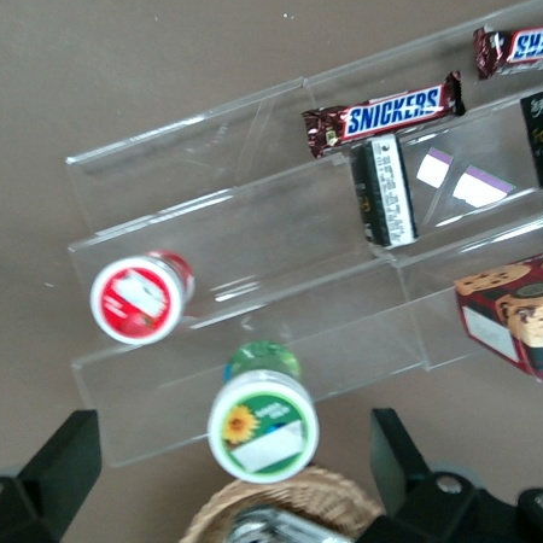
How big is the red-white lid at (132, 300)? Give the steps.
Real size ≈ 5.7 cm
Edges: (91, 300), (184, 300)
Size in the image = 184 - 91 = 93 px
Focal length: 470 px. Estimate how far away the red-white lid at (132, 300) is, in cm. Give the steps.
Distance = focal length · real size / size in the image = 470 · 5.7 / 93 = 28.8 cm
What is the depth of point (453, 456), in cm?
48.2
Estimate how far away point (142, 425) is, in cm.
31.8
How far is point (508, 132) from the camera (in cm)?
44.2
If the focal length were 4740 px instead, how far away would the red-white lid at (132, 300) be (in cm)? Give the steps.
Distance = focal length · real size / size in the image = 4740 · 5.7 / 93 = 290.5 cm
